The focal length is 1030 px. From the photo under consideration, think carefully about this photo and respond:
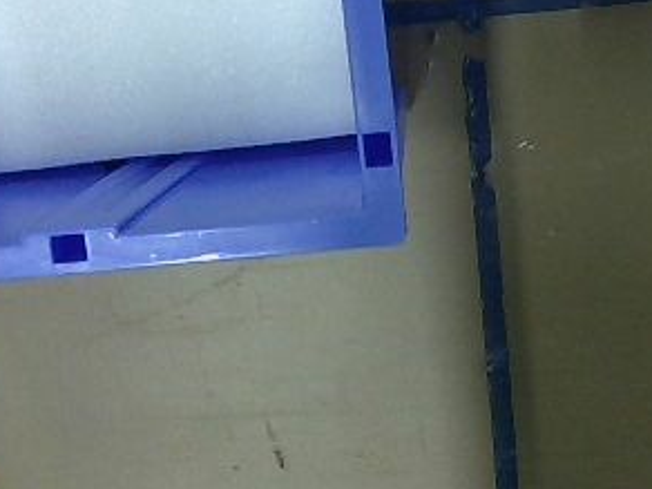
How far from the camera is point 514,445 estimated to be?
1.555ft

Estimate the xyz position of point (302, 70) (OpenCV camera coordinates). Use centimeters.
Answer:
(-0.9, -6.9, 40.7)

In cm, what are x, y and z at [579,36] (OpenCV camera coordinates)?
(10.7, -8.8, 42.6)

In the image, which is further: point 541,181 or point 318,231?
point 541,181

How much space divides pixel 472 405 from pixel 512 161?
4.46 inches

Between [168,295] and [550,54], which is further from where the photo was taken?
[168,295]

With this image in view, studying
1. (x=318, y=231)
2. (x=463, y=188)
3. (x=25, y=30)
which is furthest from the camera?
(x=463, y=188)

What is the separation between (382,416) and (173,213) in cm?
17.7

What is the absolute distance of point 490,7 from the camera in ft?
1.401

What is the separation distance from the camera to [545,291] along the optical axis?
1.492ft

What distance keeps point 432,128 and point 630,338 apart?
0.130 metres

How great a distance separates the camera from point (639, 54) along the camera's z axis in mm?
425

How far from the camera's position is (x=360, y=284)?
46.3 cm

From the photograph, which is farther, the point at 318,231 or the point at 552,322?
the point at 552,322

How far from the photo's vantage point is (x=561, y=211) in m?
0.445

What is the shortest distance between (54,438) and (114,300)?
0.073 m

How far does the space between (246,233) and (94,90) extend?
0.133 m

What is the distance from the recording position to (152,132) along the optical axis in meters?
0.418

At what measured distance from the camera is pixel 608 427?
1.533 ft

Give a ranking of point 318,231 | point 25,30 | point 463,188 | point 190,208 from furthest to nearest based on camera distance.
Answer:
point 463,188 → point 25,30 → point 190,208 → point 318,231

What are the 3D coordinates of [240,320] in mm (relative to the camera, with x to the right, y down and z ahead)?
(-38, 34, 472)

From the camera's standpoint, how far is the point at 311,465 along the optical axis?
486mm

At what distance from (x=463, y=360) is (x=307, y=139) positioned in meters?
0.129
